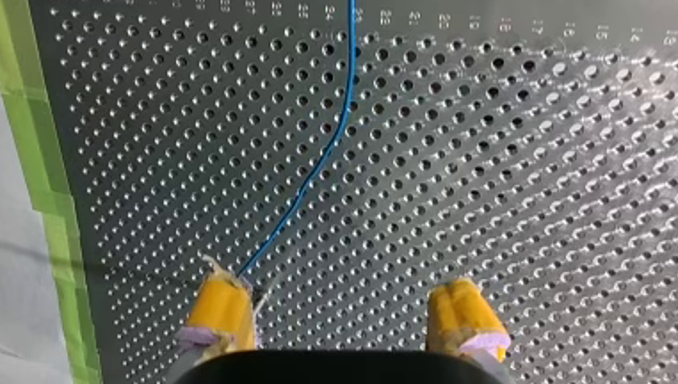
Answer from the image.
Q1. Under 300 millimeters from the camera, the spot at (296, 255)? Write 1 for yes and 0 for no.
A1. 0

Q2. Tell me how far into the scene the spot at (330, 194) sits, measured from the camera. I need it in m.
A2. About 0.448 meters.

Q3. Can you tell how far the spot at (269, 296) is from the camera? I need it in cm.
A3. Roughly 51.1 centimeters from the viewpoint.

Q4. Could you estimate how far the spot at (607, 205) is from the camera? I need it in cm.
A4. It's roughly 39.4 centimeters from the lens.

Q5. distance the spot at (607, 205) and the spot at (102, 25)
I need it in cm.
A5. Just about 41.2 centimeters.

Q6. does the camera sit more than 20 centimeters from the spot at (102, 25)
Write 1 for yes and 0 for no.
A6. 1

